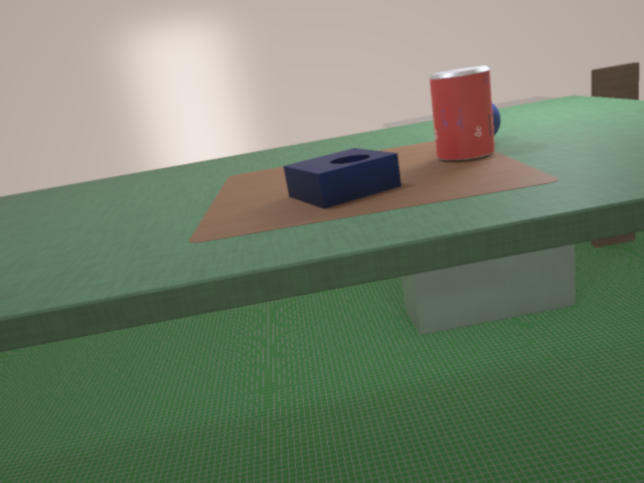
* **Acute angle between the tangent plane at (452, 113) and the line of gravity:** 0°
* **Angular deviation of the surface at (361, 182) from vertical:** 0°
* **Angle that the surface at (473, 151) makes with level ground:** 90°
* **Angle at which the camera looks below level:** 18°
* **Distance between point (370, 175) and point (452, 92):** 16cm
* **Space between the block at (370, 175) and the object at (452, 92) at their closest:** 10cm
